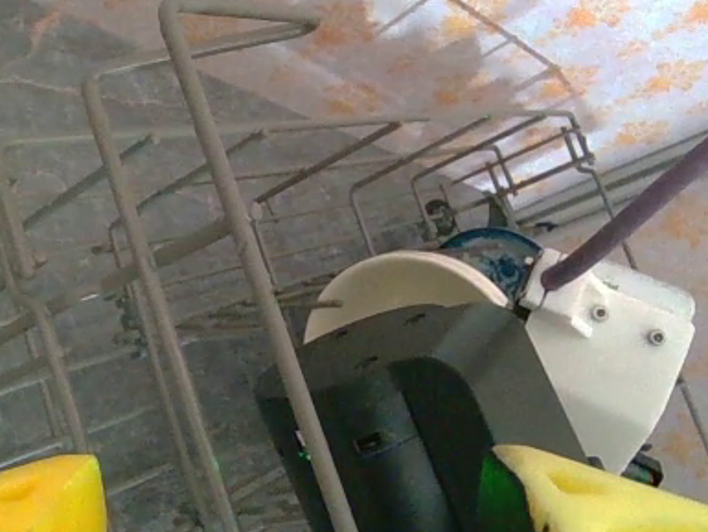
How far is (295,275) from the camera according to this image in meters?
0.53

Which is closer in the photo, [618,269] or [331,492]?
[331,492]

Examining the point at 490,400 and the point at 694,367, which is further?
the point at 694,367

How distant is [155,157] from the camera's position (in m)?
0.47

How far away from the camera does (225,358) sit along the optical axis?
0.46 meters

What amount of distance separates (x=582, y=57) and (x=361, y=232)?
0.23m

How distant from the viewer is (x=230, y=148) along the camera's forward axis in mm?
510

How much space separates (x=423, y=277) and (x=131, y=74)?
253 mm

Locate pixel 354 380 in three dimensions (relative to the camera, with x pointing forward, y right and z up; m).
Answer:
(0.171, 0.000, -0.026)

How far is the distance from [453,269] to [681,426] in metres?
0.49

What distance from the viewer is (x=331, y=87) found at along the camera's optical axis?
58.1 cm

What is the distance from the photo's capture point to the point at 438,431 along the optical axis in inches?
6.68

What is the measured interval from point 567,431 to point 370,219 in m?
0.45

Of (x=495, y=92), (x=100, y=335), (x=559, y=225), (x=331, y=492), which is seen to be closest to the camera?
(x=331, y=492)

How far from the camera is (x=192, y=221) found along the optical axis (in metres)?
0.47

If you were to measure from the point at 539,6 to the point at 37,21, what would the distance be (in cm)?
34.7

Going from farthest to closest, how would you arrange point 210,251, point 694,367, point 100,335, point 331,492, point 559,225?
point 559,225, point 694,367, point 210,251, point 100,335, point 331,492

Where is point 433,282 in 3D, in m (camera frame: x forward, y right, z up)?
(0.364, 0.038, -0.008)

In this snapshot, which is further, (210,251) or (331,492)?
(210,251)

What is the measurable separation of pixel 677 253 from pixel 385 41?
16.20 inches

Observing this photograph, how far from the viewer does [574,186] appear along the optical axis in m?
0.82

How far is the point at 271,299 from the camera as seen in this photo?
157 mm

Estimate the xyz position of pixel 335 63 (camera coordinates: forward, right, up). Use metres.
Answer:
(0.550, -0.014, 0.156)
